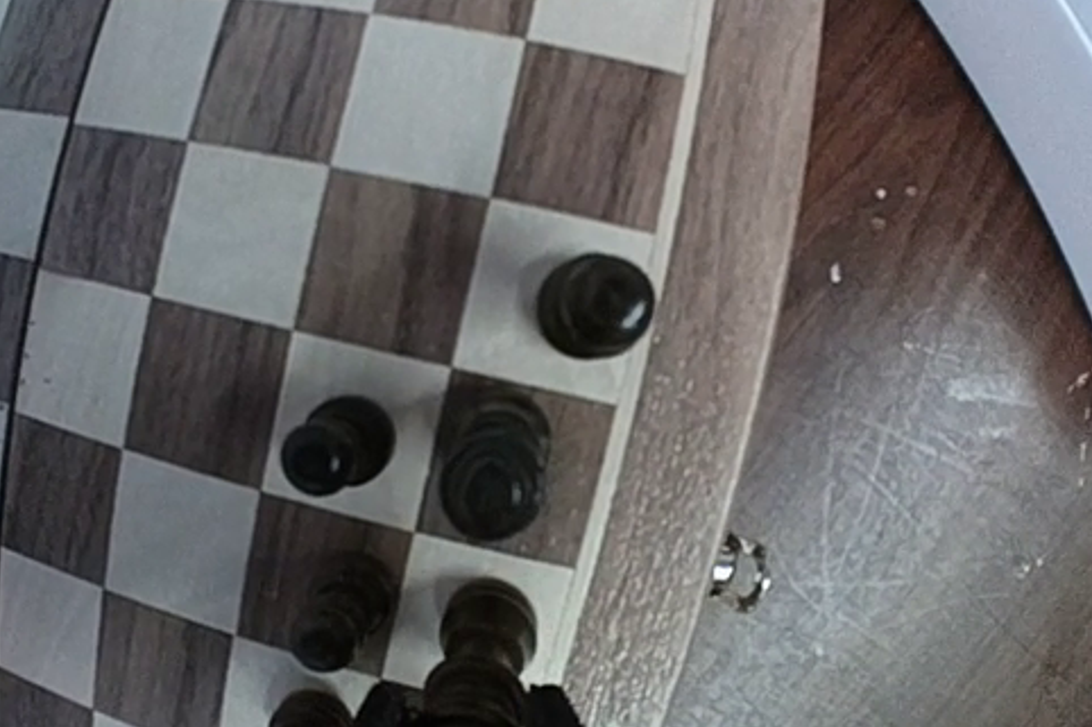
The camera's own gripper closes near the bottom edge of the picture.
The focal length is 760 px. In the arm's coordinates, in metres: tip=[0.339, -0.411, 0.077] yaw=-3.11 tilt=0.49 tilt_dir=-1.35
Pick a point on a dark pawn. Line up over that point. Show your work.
Dark pawn: pixel (599, 300)
Going straight down, the gripper lands at: (468, 720)
Offset right in the image: about 0.016 m
Offset up in the image: about 0.056 m
Image right, in the arm's axes = (cos(yaw), sin(yaw)) = (cos(-3.11), sin(-3.11)) = (-1.000, -0.032)
Image up, in the arm's axes = (-sin(yaw), cos(yaw)) = (0.032, -1.000)
Move = offset right * image right + offset up * image up = 0.016 * (-1.000, -0.032) + 0.056 * (0.032, -1.000) = (-0.014, -0.057) m
Target = tip + move = (0.339, -0.411) + (-0.014, -0.057) = (0.325, -0.468) m
Length of the move = sqrt((-0.014)^2 + (-0.057)^2) = 0.059 m
Lined up before the move (within 0.02 m)? 0.059 >= 0.02, so no
